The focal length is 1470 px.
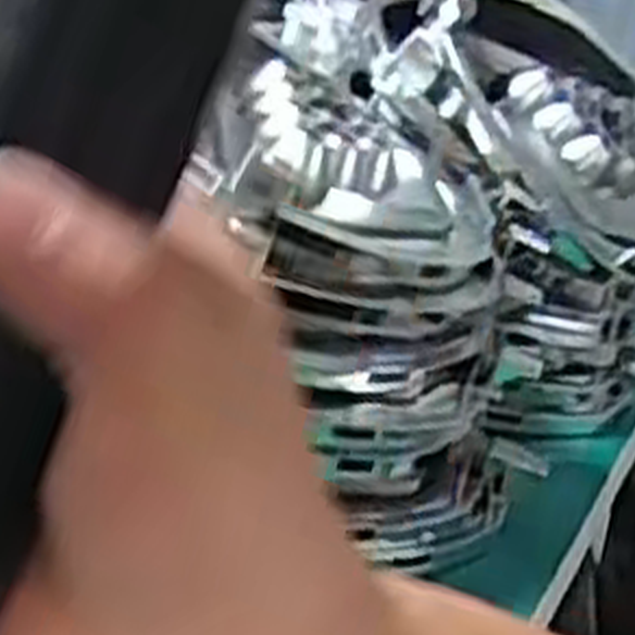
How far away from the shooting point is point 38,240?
19.0 cm

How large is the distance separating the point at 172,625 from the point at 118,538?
17 mm

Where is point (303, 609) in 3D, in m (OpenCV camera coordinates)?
(-0.002, 0.044, 0.221)

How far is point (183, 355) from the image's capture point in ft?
0.676

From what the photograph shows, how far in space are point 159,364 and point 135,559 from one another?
3.3 cm

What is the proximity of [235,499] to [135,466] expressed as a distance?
1.7cm

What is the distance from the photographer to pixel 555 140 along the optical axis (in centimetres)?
56.3

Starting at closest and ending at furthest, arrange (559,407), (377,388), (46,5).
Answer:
1. (46,5)
2. (377,388)
3. (559,407)

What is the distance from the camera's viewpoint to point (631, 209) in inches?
22.51

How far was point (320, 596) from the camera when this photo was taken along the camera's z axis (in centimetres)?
22.6

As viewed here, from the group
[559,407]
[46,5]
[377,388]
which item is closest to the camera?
[46,5]

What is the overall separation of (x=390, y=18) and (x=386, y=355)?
15.8 centimetres

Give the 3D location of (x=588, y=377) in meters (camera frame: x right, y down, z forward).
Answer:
(0.107, 0.024, 0.599)

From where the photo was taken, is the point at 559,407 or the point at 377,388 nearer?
the point at 377,388

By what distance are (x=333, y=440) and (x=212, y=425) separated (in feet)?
0.866

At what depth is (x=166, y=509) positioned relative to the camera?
20.9 cm

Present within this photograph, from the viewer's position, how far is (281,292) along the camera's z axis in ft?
1.438

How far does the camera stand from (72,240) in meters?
0.191

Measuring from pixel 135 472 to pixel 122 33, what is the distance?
0.202 feet

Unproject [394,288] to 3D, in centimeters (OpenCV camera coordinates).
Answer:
(2.4, -0.9, 46.5)

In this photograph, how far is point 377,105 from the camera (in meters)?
0.555
